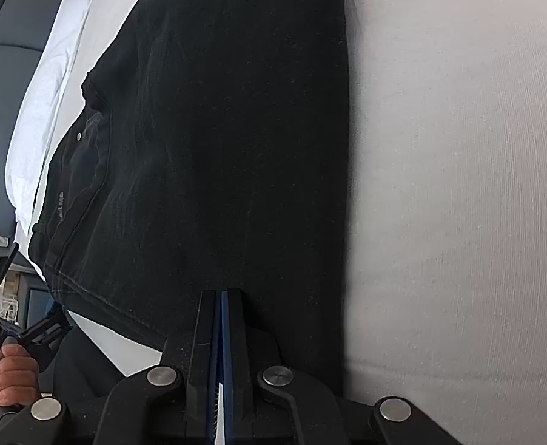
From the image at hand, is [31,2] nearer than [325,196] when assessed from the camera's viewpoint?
No

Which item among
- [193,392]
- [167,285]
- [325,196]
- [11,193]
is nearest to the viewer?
[193,392]

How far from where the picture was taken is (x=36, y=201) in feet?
2.826

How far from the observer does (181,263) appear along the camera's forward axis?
15.8cm

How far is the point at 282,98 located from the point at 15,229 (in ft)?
4.267

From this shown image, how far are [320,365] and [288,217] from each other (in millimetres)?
49

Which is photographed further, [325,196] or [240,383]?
[325,196]

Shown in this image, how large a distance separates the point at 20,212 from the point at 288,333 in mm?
1074

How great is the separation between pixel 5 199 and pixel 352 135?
54.31 inches

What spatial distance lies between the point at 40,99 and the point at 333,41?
114.7cm

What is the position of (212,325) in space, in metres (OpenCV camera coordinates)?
(-0.018, 0.031, 0.111)

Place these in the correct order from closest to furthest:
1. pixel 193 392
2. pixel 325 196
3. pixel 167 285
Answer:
pixel 193 392 < pixel 325 196 < pixel 167 285

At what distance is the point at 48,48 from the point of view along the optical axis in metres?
1.042

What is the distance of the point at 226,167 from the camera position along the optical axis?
141mm

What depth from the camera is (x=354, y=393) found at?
4.14 inches

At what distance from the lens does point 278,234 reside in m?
0.126

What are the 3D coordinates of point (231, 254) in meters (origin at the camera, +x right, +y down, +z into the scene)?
(-0.015, 0.012, 0.137)

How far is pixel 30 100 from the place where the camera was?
3.254ft

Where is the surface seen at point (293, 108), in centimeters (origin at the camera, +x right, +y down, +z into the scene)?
(0.7, -3.9, 12.5)

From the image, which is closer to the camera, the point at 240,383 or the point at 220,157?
the point at 240,383

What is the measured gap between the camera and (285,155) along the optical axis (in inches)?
4.95

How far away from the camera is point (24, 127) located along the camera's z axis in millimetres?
960
